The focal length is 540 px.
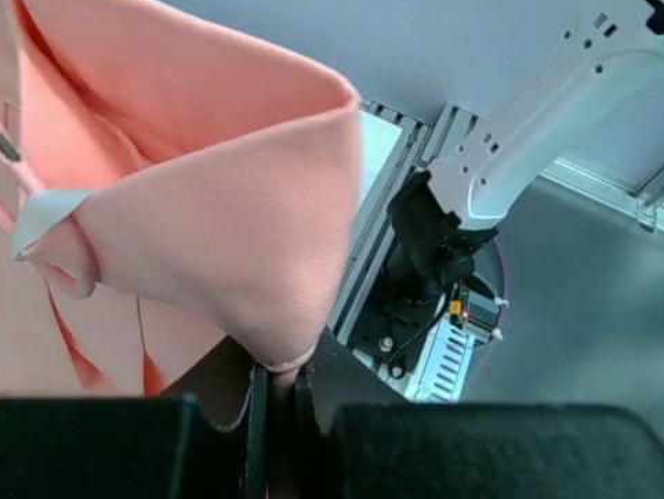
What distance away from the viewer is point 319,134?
81mm

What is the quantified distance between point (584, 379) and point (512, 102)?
32.5cm

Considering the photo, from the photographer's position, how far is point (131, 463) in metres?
0.031

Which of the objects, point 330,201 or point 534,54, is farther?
point 534,54

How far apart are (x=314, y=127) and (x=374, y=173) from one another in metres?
0.606

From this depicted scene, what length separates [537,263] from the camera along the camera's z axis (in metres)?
0.651

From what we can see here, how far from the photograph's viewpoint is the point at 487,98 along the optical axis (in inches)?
29.03

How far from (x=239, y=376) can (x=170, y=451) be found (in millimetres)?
53

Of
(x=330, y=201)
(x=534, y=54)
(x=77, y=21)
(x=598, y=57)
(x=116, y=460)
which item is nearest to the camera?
(x=116, y=460)

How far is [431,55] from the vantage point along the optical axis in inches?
28.33

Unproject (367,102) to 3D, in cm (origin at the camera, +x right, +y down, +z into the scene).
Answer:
(5.1, -21.3, 78.3)

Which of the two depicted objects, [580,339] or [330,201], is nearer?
[330,201]

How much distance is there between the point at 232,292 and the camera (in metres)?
0.093

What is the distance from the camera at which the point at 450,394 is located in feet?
1.728

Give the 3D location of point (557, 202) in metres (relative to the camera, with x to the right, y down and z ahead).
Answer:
(0.291, -0.061, 0.717)

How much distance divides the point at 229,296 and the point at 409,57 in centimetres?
70.4

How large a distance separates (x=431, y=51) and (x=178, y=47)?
0.674 meters

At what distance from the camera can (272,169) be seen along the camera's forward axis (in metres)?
0.082

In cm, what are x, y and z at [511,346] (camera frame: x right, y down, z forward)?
(18.7, 10.1, 57.8)

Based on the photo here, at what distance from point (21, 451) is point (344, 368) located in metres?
0.067

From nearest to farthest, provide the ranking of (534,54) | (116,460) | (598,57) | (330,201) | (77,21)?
(116,460) < (330,201) < (77,21) < (598,57) < (534,54)

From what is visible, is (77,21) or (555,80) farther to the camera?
(555,80)

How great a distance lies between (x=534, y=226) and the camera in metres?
0.683
